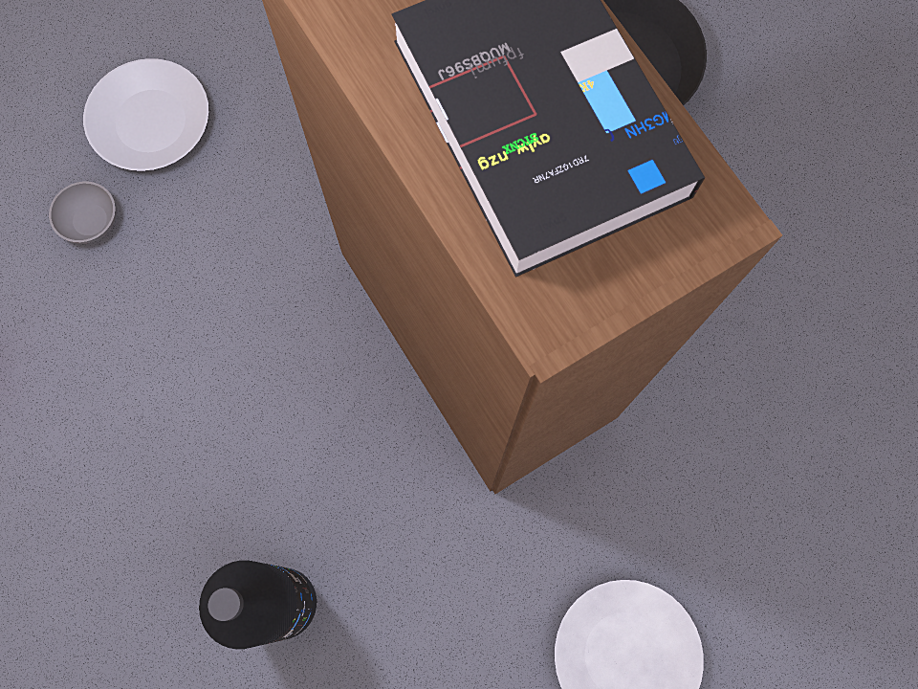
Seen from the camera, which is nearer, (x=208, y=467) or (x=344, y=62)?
(x=344, y=62)

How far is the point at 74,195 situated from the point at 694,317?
0.937 metres

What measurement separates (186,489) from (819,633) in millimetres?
830

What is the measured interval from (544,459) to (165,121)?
2.404 ft

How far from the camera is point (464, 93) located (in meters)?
0.612

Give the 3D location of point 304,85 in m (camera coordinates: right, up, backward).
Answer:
(-0.131, 0.220, -0.791)

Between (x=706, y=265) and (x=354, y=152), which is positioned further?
(x=354, y=152)

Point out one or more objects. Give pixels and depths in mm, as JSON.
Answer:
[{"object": "plate", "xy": [145, 114], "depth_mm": 1352}, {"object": "bottle", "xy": [255, 604], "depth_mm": 913}]

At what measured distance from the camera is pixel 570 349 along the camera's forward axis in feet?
1.964

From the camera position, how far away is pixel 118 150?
1329mm

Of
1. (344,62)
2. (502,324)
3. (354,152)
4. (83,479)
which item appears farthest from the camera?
(83,479)

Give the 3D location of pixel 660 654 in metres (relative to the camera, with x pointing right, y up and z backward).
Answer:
(0.251, -0.386, -1.160)

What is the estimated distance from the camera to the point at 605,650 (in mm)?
1160

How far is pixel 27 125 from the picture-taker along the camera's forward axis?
4.431 ft

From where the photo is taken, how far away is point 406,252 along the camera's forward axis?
0.774 meters

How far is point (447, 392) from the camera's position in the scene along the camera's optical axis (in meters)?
1.056

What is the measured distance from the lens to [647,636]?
3.822 feet

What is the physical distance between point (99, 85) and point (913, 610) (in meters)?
1.316
